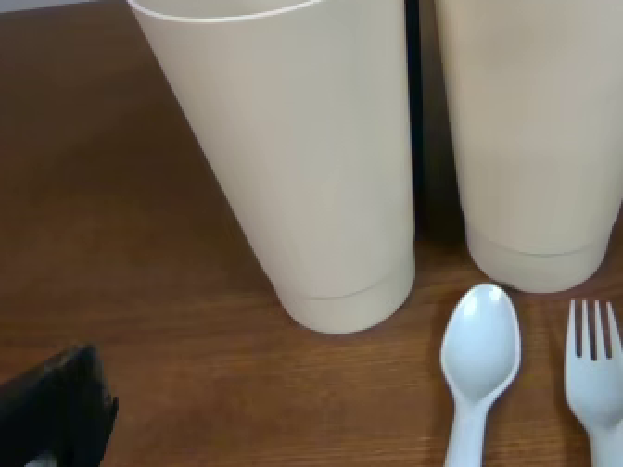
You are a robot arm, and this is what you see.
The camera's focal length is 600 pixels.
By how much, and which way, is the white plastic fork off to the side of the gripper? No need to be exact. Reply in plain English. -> 8 centimeters to the right or so.
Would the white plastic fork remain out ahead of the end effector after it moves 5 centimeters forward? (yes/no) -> yes
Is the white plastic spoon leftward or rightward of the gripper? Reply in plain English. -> The white plastic spoon? right.
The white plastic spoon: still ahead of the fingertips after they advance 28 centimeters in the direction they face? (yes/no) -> no
